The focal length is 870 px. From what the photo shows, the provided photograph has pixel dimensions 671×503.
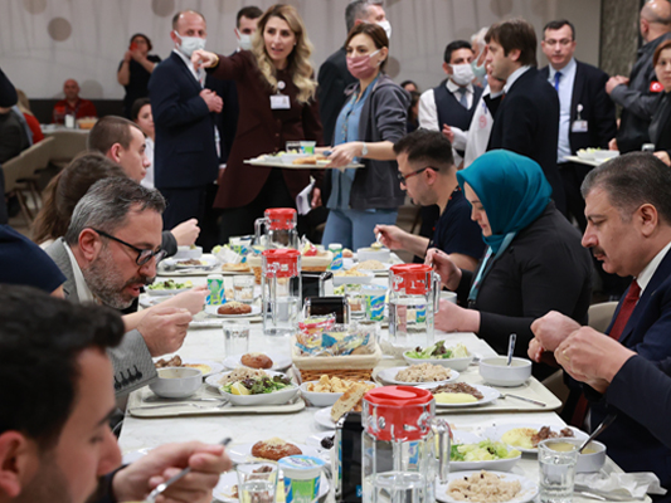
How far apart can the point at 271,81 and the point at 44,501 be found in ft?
15.4

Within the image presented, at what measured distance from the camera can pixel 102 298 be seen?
2672 mm

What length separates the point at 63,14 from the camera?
12.6 m

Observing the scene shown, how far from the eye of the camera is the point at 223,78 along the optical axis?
5.57 m

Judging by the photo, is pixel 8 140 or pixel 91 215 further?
pixel 8 140

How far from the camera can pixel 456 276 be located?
3.63m

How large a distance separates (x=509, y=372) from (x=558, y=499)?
721mm

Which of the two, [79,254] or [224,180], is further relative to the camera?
[224,180]

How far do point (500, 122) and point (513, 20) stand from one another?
58 centimetres

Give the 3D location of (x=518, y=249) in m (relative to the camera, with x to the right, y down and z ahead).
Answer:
(0.66, -0.01, 3.12)

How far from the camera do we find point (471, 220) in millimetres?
3804

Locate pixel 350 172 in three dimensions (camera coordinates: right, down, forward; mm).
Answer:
(91, -469, 5175)

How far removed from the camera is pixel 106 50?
12.7 metres

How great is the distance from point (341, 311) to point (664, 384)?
1129 millimetres

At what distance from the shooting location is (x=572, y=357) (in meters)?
1.99

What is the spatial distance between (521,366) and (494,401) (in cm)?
17

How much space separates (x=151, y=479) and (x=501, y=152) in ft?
7.40

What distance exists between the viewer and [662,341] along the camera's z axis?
7.24 ft

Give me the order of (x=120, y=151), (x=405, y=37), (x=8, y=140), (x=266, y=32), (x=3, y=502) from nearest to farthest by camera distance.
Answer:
(x=3, y=502) → (x=120, y=151) → (x=266, y=32) → (x=8, y=140) → (x=405, y=37)

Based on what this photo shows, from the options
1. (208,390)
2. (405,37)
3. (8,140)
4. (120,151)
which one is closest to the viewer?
(208,390)

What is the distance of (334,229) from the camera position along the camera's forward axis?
5.42m

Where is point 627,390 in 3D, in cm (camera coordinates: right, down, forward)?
(64, 31, 186)

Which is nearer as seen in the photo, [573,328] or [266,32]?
[573,328]
